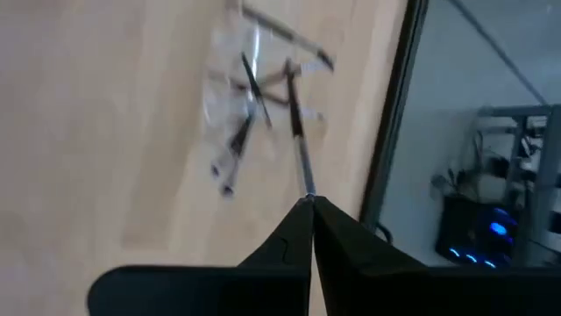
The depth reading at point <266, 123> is 14.4 inches.
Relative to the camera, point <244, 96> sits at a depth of 13.6 inches.
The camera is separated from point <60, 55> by 9.7 inches.
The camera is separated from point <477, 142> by 90.3 inches.
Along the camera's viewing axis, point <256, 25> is 13.4 inches out.
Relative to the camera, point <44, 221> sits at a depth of 10.1 inches.
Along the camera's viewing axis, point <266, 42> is 13.9 inches out.
